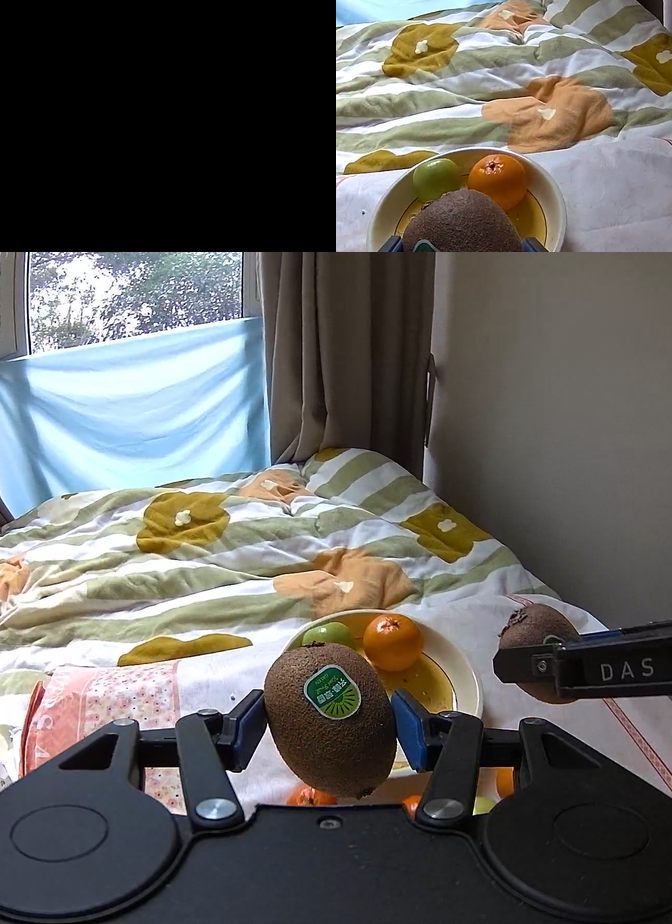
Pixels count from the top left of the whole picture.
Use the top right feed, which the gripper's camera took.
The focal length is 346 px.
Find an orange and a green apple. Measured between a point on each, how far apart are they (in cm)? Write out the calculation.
Orange: at (497, 181), depth ≈ 34.0 cm
Green apple: at (435, 179), depth ≈ 36.6 cm
Difference in the image plane ≈ 6.2 cm
Depth difference = 36.6 - 34.0 = 2.6 cm
Distance = sqrt(difference in the image plane^2 + depth difference^2) = sqrt(6.2^2 + 2.6^2) = 6.7 cm
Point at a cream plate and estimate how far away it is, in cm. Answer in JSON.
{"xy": [555, 211], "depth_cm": 32.5}
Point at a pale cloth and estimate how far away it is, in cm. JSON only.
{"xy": [640, 202], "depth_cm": 33.6}
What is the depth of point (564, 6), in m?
1.04
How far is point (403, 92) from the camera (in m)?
0.91
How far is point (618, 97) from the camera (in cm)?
70.7
